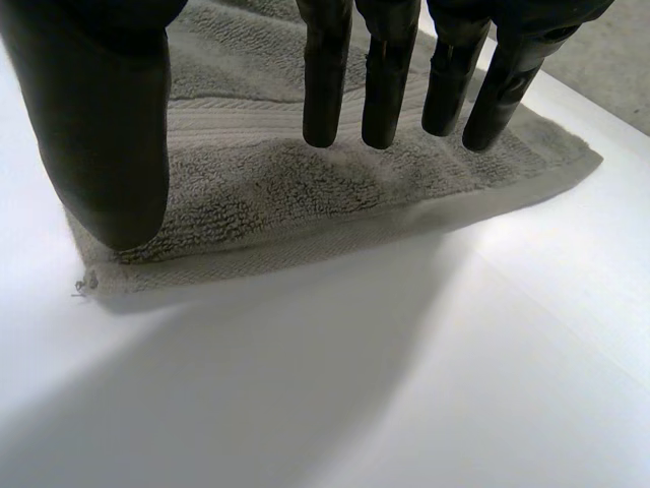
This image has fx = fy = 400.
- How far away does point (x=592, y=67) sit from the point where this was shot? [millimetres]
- ~570 millimetres
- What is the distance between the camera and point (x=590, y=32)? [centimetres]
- ~55.7 centimetres
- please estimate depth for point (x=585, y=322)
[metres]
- ~0.191 metres
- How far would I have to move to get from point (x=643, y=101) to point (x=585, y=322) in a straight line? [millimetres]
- ~536 millimetres
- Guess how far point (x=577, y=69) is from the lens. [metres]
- ~0.582 metres
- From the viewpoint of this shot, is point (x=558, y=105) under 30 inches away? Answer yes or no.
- Yes
